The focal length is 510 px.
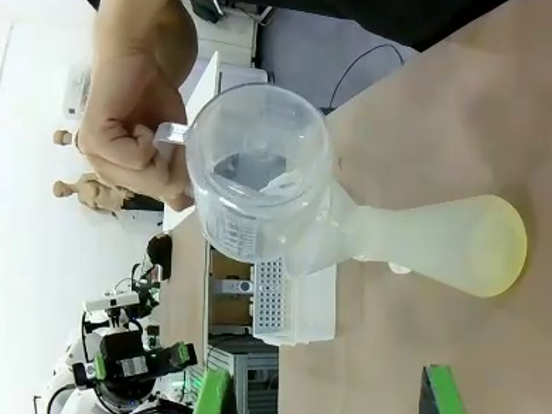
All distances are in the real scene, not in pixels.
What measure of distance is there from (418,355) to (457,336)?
0.253ft

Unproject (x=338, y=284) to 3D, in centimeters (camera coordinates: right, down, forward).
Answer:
(10.0, 12.2, 80.5)

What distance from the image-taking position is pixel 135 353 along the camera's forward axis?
1.988ft

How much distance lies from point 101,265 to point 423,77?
4582 millimetres

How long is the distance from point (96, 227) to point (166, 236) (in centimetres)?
261.3

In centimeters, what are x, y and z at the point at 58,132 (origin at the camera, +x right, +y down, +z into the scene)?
(-207.9, -74.5, 461.4)

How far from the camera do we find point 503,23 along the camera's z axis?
0.508 metres

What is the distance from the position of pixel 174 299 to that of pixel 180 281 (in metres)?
0.158

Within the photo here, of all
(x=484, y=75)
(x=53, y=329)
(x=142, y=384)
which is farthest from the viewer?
(x=53, y=329)

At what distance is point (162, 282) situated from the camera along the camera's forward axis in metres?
2.667

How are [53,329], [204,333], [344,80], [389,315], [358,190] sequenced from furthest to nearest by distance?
[53,329] > [344,80] > [204,333] > [358,190] > [389,315]

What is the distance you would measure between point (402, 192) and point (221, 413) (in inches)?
22.86

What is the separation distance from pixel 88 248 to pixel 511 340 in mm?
4746

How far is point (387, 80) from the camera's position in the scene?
0.732 metres

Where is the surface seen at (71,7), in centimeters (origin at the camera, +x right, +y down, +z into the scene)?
(-207.2, -204.8, 468.8)

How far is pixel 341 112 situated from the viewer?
0.857 meters

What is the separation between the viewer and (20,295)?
172.50 inches

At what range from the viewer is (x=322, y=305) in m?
0.797

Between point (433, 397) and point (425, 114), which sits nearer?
point (433, 397)

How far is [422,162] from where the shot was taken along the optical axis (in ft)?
2.072

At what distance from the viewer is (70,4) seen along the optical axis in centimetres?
465.5

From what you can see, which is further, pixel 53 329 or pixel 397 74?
pixel 53 329

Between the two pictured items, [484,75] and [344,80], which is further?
[344,80]
